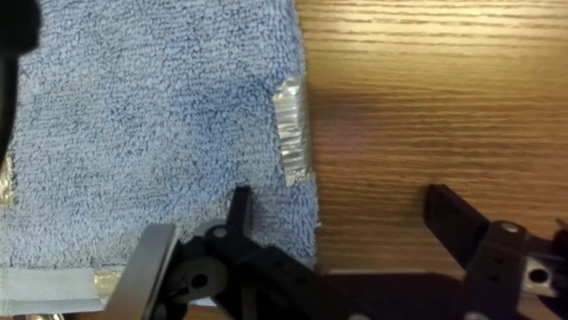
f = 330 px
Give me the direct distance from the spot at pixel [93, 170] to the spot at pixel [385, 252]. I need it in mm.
~157 millimeters.
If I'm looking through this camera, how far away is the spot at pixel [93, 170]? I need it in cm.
~16.7 centimeters.
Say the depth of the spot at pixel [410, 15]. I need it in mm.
~154 millimeters.
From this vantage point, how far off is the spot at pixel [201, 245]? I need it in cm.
~11.2 centimeters.
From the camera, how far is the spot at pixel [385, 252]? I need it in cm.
~17.3 centimeters.
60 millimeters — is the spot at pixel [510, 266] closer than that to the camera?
No.
